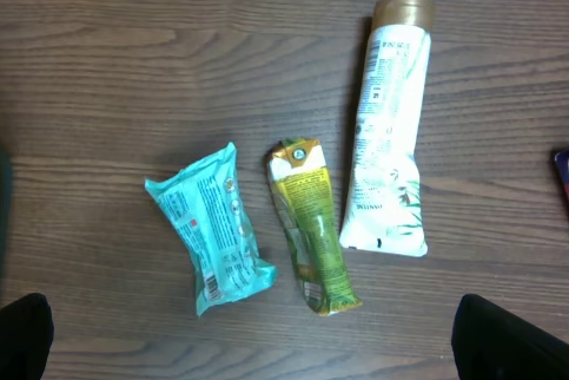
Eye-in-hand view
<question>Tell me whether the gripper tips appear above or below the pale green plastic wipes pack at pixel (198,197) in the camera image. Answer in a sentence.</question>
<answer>In the camera image, the gripper tips are below the pale green plastic wipes pack at pixel (198,197).</answer>
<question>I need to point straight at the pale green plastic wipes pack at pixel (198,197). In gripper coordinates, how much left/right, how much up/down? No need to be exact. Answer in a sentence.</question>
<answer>To center the pale green plastic wipes pack at pixel (198,197) on the tool axis, the gripper moves 4 cm to the left and 8 cm down.</answer>
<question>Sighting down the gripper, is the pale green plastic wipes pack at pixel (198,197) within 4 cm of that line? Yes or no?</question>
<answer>No.</answer>
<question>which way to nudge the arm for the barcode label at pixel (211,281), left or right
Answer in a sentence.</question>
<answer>To bring the tool in line with the barcode label at pixel (211,281), nudge it left.</answer>
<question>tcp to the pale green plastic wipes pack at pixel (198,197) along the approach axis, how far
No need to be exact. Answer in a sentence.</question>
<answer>To be level with the pale green plastic wipes pack at pixel (198,197), the gripper must still advance 21 cm.</answer>
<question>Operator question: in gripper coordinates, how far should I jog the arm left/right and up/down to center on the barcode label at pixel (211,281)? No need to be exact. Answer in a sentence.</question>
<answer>The alignment correction needed for the barcode label at pixel (211,281) in the gripper frame is 3 cm to the left and 14 cm down.</answer>
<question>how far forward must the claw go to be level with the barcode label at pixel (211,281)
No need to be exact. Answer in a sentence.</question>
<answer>Ignoring sideways offset, the barcode label at pixel (211,281) is ahead of the fingertips along the gripper's axis by 18 cm.</answer>
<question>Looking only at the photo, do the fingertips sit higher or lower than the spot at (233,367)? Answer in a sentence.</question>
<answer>The fingertips are higher in the photo.</answer>
